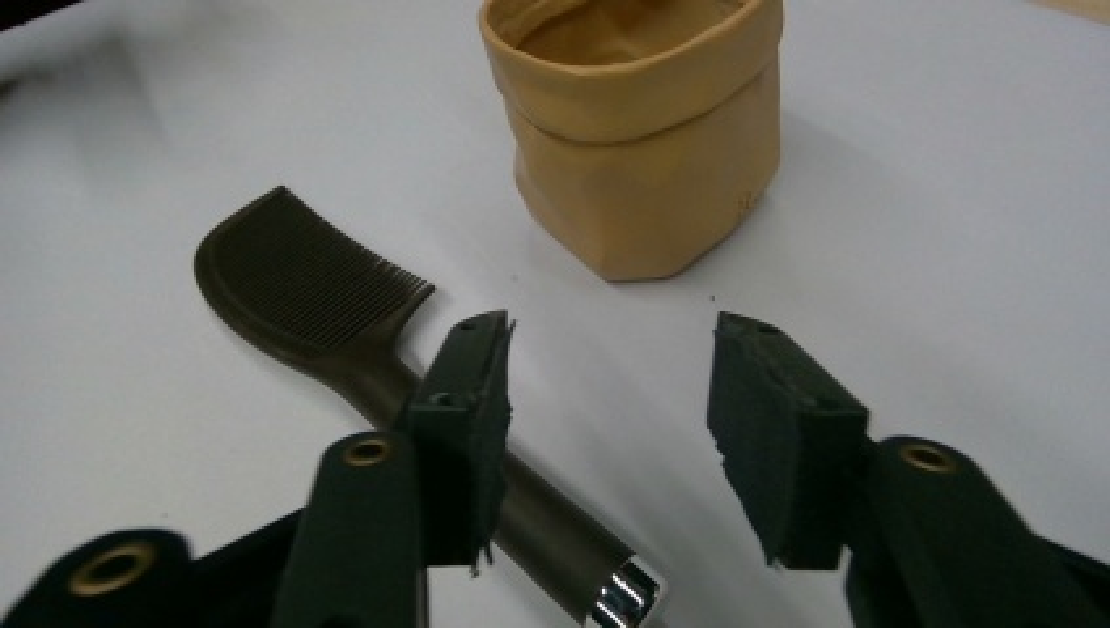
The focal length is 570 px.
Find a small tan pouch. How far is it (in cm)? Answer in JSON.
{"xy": [637, 79], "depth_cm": 12.4}
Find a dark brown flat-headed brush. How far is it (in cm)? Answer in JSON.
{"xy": [318, 302], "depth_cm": 19.1}
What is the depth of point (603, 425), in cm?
15.8
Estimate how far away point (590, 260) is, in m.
0.179
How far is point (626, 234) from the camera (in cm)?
16.3
